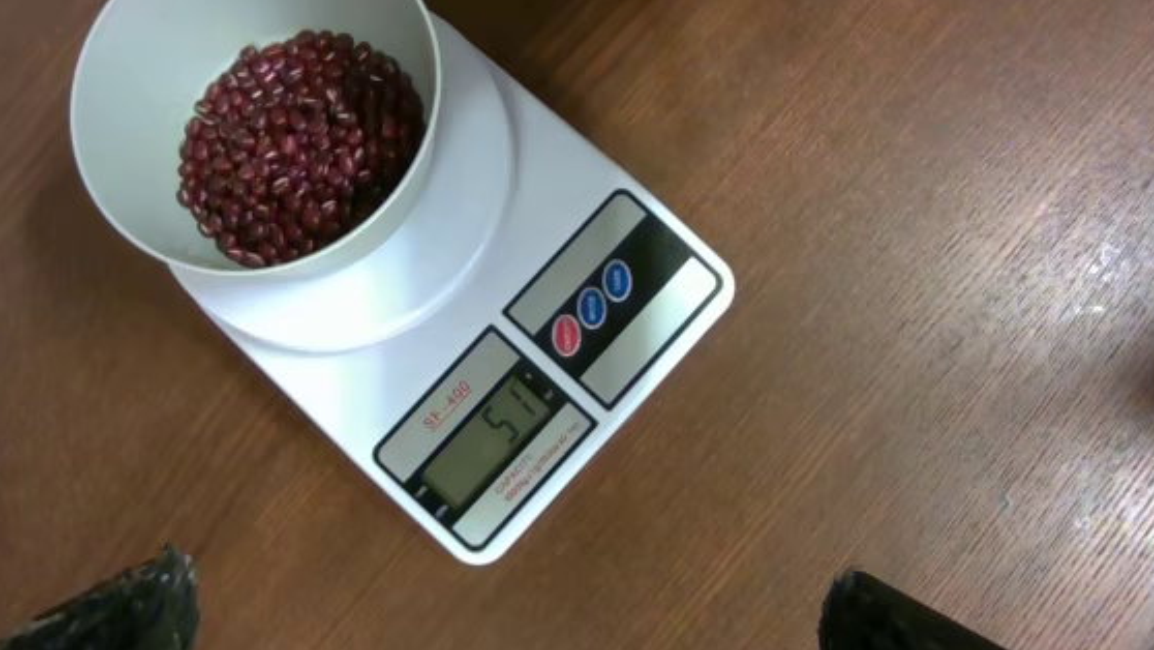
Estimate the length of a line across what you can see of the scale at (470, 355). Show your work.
Real size ~ 14.9 cm
Opposite edges: (323, 427), (588, 145)
Apparent size = sqrt((588 - 323)**2 + (427 - 145)**2) = 387 px
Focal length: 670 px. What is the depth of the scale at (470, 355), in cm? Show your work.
Distance = focal length * real size / apparent size = 670 * 14.9 / 387 = 25.8 cm
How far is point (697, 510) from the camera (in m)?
0.262
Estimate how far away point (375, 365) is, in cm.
25.5
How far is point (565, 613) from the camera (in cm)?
26.0
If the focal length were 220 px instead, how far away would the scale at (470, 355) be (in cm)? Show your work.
Distance = focal length * real size / apparent size = 220 * 14.9 / 387 = 8.5 cm
